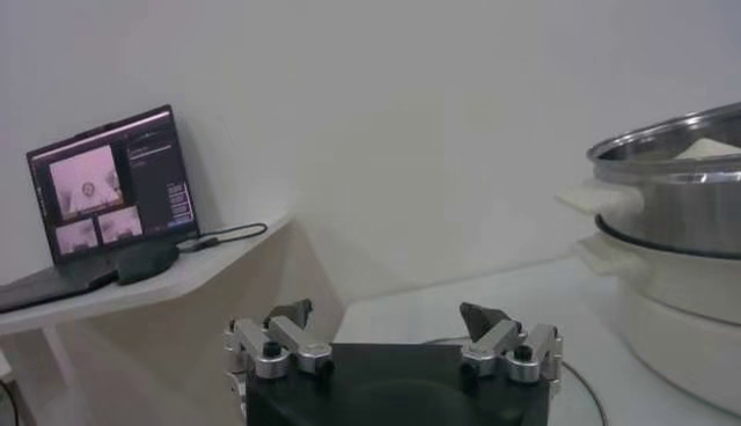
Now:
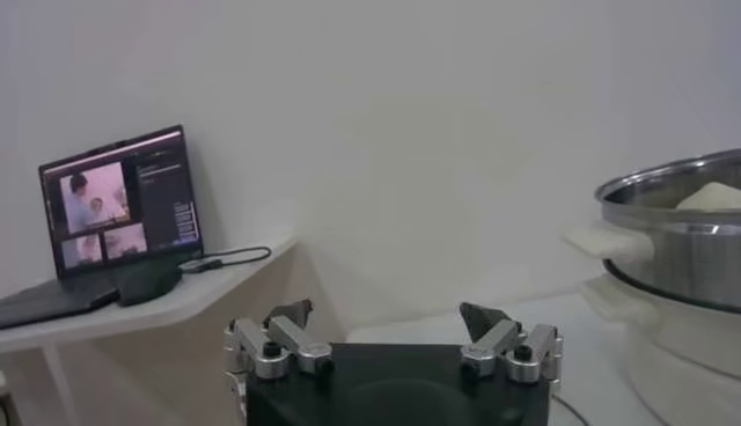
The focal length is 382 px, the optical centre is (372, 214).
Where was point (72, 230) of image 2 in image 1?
[65, 216]
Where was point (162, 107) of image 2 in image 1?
[149, 87]
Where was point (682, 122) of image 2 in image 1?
[673, 83]
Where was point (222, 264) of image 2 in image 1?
[219, 241]
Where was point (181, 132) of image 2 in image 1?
[170, 112]
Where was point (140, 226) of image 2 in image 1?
[134, 209]
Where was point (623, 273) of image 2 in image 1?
[614, 230]
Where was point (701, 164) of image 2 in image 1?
[692, 122]
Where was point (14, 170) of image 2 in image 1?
[1, 158]
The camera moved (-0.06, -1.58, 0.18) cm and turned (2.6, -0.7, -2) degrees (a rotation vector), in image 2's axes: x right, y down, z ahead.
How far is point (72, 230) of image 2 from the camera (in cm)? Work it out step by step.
Match in image 1: (65, 216)
Lens distortion: small
Without the rotation = (65, 216) rotated by (-2.6, 0.7, 2) degrees = (72, 223)
Shift in y = 223 − 230 = -7 px, too small to triangulate
Depth by eye ≈ 81.2 cm
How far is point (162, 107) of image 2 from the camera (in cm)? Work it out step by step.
Match in image 1: (149, 87)
Lens distortion: small
Without the rotation = (149, 87) rotated by (-2.6, 0.7, 2) degrees = (162, 99)
Shift in y = 99 − 107 = -8 px, too small to triangulate
Depth by eye ≈ 76.8 cm
